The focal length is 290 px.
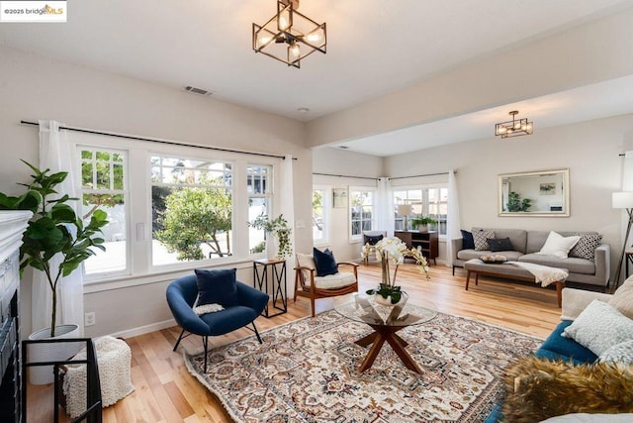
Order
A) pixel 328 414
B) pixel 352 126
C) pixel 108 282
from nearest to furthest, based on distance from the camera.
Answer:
pixel 328 414
pixel 108 282
pixel 352 126

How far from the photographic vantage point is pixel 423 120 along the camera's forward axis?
11.3 feet

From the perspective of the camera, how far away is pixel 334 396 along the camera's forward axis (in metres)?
2.19

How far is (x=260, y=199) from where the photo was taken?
455cm

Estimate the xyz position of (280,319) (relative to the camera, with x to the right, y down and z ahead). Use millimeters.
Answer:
(-461, 1375, 3758)

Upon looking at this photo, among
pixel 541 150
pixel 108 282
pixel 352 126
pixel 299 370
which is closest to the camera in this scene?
pixel 299 370

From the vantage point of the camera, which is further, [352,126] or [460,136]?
[460,136]

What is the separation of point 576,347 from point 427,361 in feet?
3.54

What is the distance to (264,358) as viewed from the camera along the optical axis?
8.99ft

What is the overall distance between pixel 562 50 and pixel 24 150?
192 inches

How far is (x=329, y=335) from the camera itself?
10.6ft

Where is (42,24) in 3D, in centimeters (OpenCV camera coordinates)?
(-215, -147, 231)

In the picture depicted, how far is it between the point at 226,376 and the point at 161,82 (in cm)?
316

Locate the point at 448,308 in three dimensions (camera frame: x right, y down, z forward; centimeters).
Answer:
(183, 134, 408)

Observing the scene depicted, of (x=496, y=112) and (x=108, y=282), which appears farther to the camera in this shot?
(x=496, y=112)

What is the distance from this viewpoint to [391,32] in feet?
8.02

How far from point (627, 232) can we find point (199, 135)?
655 cm

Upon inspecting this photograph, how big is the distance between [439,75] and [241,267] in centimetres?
347

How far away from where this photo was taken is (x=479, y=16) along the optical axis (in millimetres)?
2252

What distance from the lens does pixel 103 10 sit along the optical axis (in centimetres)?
216

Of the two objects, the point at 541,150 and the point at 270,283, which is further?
the point at 541,150

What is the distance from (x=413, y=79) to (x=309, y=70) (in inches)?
47.3

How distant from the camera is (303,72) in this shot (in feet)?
10.4
